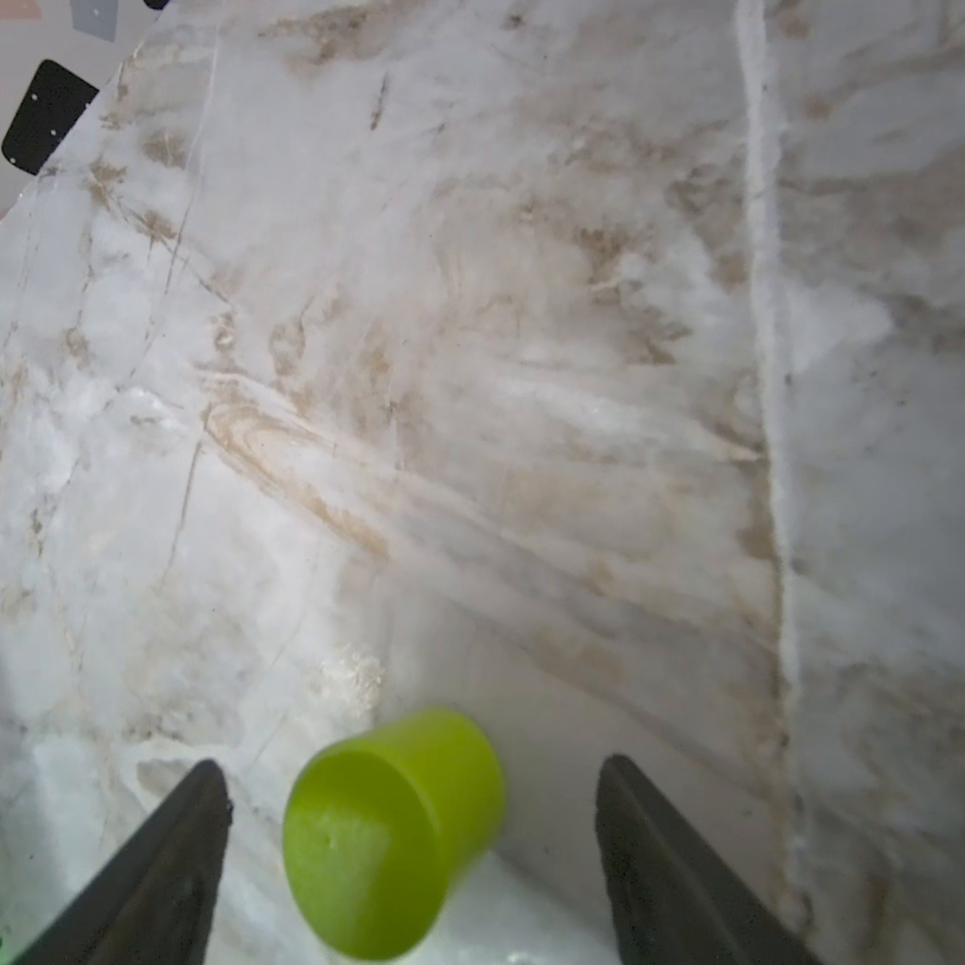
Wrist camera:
How far are you from the lime cylinder located at (395, 809)? Measure from the fingertips. In centimeters, please.

1cm

